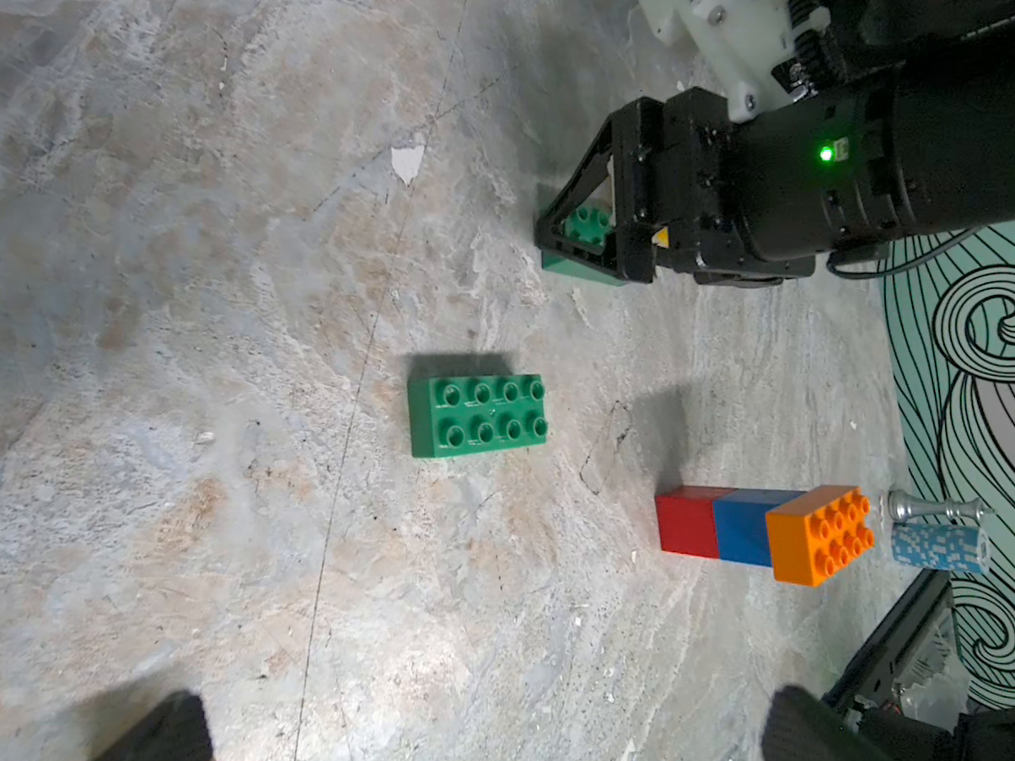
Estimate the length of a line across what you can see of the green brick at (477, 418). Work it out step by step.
Physical span ≈ 3.1 cm
Edge pixels: (475, 377), (479, 451)
Span in the image = √((479 − 475)² + (451 − 377)²) = 74 px
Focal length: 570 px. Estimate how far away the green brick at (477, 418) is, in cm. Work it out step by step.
Depth = focal length × physical span ÷ span in the image = 570 × 3.1 ÷ 74 = 23.9 cm
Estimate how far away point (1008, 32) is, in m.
0.163
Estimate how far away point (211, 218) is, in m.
0.210
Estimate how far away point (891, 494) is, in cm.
58.2
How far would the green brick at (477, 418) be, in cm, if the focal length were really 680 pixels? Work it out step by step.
Depth = focal length × physical span ÷ span in the image = 680 × 3.1 ÷ 74 = 28.5 cm
